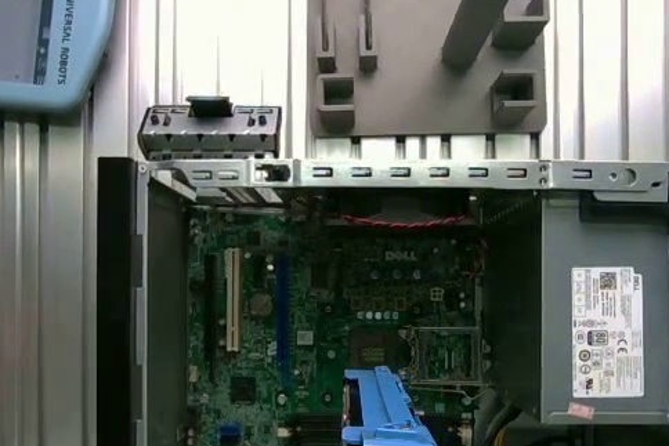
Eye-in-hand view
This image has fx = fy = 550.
the white sticker at [607, 293] end-to-end length:
3 inches
measured depth of the motherboard:
18 inches
depth to the white sticker at [607, 293]:
13 inches
